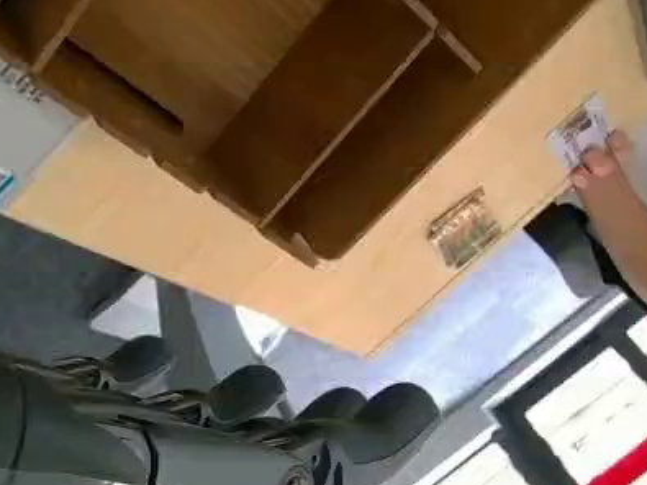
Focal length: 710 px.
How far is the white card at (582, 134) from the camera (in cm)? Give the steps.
True size ~ 5.0 cm
Endpoints: (557, 157), (605, 115)
Size in the image = sqrt((605 - 557)**2 + (157 - 115)**2) = 64 px
Depth = focal length * true size / size in the image = 710 * 5.0 / 64 = 55.5 cm
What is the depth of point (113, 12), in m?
0.272
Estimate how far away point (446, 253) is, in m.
0.631
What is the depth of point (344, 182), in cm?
29.0
